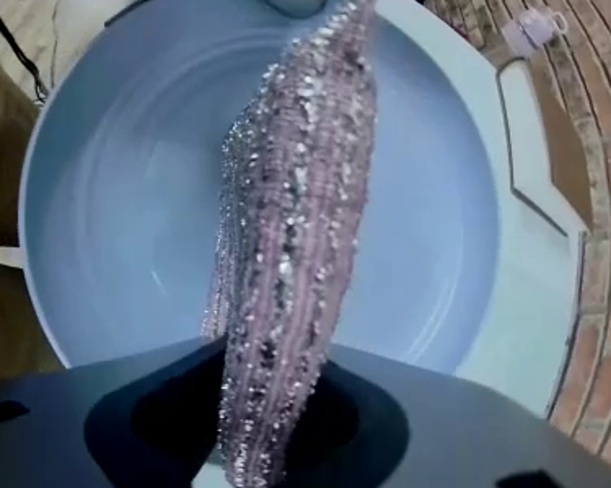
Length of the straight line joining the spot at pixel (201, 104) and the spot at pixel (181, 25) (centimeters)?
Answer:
Estimated: 4.3 cm.
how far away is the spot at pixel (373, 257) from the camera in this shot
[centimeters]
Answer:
About 15.5 cm from the camera.
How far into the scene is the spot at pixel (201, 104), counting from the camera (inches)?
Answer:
Estimated at 4.4 in.
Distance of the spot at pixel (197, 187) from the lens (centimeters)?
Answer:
I'd estimate 11.6 cm.
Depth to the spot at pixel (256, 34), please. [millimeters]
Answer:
Looks like 111 mm.
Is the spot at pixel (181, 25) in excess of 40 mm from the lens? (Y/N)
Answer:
Y.
